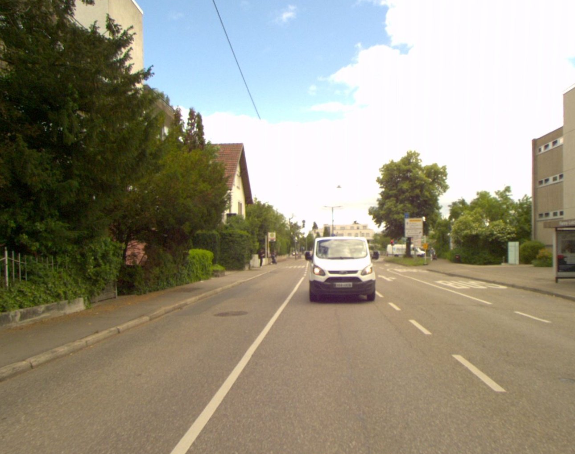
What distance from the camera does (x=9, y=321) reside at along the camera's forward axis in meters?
8.24

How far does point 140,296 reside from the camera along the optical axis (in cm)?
1381

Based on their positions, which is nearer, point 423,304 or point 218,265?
point 423,304

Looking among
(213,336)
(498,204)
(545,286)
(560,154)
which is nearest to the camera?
(213,336)

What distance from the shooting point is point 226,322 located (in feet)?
31.8

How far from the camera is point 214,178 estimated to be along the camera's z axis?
15.3 meters

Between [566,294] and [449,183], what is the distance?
44881mm

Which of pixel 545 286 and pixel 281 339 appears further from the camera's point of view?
pixel 545 286

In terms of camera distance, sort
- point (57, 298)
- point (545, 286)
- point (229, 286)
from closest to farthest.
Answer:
point (57, 298) → point (545, 286) → point (229, 286)

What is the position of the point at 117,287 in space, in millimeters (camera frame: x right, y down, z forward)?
(-5931, 2211, 14927)

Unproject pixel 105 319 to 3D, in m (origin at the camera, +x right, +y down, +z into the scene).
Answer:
(-4.31, 2.25, 10.02)

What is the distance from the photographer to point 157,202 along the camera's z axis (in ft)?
48.4

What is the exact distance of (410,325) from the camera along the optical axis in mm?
7921

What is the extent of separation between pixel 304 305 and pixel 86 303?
5.82 meters

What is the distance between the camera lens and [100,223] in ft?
40.2

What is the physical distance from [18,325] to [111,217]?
4.95 meters

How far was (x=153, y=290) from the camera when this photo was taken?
582 inches

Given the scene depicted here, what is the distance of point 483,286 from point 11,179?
15.3m

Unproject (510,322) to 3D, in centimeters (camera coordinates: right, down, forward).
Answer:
(478, 202, 812)

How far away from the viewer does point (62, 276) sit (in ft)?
33.7

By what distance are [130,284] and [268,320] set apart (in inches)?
234

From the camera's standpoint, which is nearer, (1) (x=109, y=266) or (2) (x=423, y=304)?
(2) (x=423, y=304)

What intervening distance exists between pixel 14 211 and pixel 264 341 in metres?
6.21
